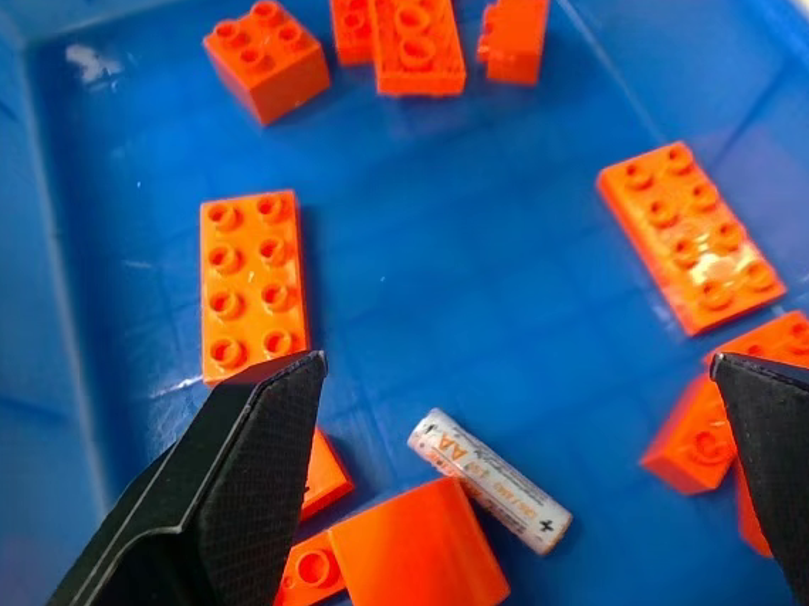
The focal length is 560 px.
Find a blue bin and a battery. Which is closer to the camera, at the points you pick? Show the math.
Blue bin: pixel (457, 312), depth ≈ 17.2 cm
Battery: pixel (488, 481), depth ≈ 14.3 cm
Comparison: 14.3 < 17.2
Closer to the camera: battery
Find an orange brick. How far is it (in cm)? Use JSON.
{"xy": [413, 566], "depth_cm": 12.2}
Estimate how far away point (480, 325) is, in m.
0.170
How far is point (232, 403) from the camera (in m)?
0.073
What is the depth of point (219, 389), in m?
0.077
